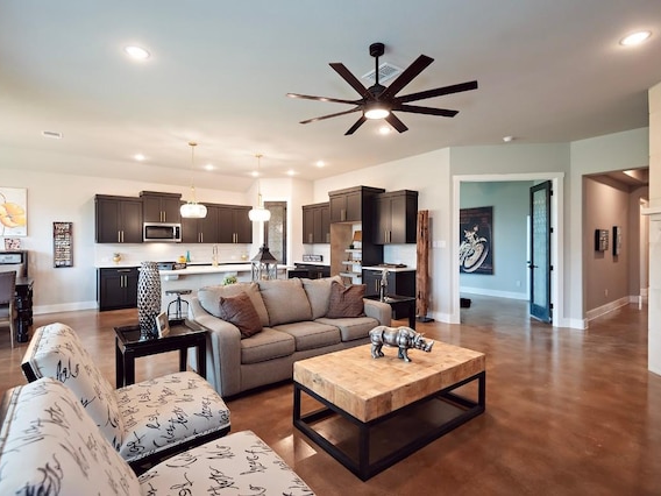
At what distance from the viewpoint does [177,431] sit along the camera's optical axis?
1.74 meters

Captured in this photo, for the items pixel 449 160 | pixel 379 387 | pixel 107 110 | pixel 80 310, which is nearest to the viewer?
pixel 379 387

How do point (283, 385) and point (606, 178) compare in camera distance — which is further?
point (606, 178)

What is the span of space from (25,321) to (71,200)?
2.97 m

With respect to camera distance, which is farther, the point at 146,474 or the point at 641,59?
the point at 641,59

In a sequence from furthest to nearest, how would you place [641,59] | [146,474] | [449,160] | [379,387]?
[449,160] > [641,59] > [379,387] > [146,474]

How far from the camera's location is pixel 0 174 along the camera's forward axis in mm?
6253

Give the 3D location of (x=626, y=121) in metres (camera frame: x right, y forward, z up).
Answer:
(3.81, 4.62, 1.62)

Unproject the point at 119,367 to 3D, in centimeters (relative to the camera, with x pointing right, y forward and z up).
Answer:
(-169, 280, -96)

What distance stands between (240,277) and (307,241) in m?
2.56

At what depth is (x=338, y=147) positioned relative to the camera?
5.82 meters

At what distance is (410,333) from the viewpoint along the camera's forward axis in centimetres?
255

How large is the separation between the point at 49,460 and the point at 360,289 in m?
3.61

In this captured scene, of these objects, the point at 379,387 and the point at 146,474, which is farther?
the point at 379,387

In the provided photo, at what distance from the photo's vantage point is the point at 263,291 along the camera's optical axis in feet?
12.5

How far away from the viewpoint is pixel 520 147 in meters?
5.64

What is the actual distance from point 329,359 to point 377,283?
3856 millimetres

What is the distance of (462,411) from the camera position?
2.77m

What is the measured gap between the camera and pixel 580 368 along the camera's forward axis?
12.4 ft

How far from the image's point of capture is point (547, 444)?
236 cm

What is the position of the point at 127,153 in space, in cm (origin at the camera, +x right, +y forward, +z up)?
(-355, 611, 165)

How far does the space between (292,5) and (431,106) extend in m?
2.30

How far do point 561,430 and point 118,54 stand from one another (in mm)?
4542
